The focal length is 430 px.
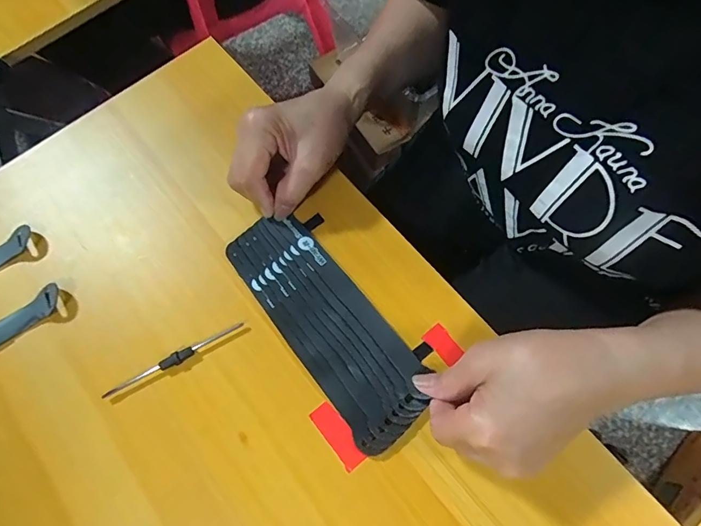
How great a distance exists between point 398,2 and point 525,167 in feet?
0.709

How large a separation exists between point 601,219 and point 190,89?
0.384 meters

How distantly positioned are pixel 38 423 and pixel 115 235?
0.537 ft

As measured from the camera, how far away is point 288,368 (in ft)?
1.071

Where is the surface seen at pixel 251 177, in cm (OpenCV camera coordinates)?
(-7.5, -6.5, 32.3)

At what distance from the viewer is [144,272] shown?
1.219 ft

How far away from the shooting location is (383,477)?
0.996ft

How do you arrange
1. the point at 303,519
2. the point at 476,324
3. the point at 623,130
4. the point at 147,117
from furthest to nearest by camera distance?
1. the point at 147,117
2. the point at 476,324
3. the point at 303,519
4. the point at 623,130

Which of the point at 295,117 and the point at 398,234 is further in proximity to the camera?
the point at 398,234

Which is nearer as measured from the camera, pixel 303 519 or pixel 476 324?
pixel 303 519

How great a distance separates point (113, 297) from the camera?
35.5 cm

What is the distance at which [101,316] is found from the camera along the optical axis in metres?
0.349

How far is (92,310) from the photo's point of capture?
0.346 meters

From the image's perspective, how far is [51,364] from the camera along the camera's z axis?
1.106ft

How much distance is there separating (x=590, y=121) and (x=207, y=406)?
1.035 feet

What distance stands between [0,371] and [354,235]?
11.93 inches

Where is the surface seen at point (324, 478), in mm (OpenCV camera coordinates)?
(-19, 152, 302)

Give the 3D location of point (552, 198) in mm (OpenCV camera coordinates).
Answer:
(137, -44, 299)

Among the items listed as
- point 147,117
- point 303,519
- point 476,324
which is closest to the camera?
point 303,519

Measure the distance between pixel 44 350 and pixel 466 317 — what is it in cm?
33.6

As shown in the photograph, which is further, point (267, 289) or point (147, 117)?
point (147, 117)

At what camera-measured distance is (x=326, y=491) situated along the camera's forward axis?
11.80 inches

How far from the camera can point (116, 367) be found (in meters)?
0.350
